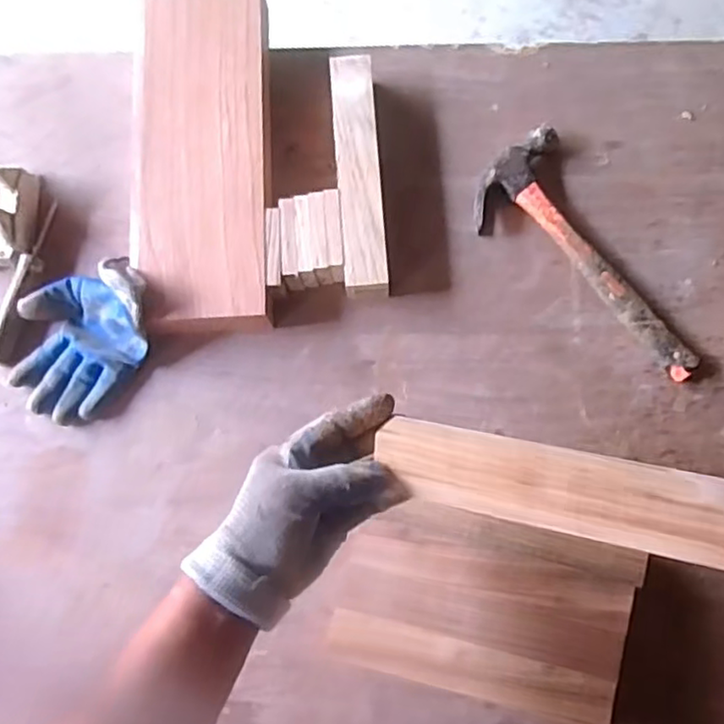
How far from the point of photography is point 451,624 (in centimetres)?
55.5

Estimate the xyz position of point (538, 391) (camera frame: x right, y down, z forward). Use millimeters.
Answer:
(181, 32, 648)

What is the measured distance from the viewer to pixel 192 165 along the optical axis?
0.69 meters

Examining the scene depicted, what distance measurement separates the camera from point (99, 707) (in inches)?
14.18

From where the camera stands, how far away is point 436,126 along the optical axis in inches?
28.20

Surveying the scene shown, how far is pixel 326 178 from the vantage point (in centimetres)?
70.5

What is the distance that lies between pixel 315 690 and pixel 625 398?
0.42m

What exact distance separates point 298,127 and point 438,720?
0.63 meters

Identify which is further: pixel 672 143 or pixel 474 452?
pixel 672 143

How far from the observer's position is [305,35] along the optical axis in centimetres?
156.9

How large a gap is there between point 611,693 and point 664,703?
0.07m

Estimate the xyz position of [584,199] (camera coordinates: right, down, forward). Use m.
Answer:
(0.237, -0.169, 0.690)

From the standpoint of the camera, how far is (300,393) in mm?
665

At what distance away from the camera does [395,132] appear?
712 millimetres

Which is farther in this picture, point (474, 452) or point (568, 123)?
point (568, 123)

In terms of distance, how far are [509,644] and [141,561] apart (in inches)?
14.30

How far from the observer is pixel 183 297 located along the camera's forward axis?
65.4 cm

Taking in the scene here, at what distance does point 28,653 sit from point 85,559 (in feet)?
0.32

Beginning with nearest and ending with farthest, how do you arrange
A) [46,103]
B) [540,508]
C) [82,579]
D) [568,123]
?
[540,508] → [82,579] → [568,123] → [46,103]

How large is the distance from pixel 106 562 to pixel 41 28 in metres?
1.72

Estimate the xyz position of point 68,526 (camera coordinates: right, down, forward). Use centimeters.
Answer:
(-29.4, 16.9, 65.5)

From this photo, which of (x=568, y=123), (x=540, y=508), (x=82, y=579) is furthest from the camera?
(x=568, y=123)
